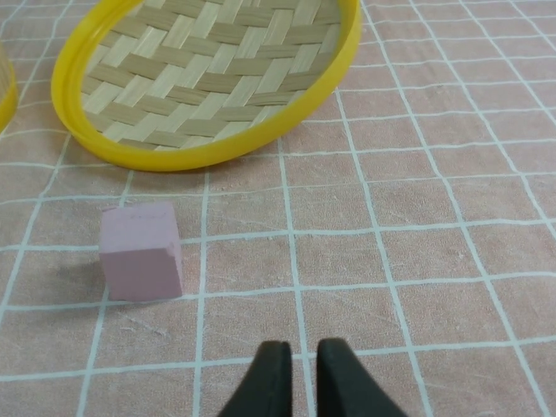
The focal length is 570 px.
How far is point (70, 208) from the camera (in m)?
0.333
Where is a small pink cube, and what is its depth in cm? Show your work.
Location: (139, 237)
Endpoints: (135, 205), (145, 300)
Span in the image = √((145 − 135)² + (300 − 205)²) = 96 px
Actual span ≈ 4.7 cm
Depth = focal length × actual span / span in the image = 570 × 4.7 / 96 = 27.9 cm
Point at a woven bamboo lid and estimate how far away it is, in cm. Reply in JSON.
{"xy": [204, 64], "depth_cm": 42.3}
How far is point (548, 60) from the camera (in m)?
0.455
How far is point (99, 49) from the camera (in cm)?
44.4
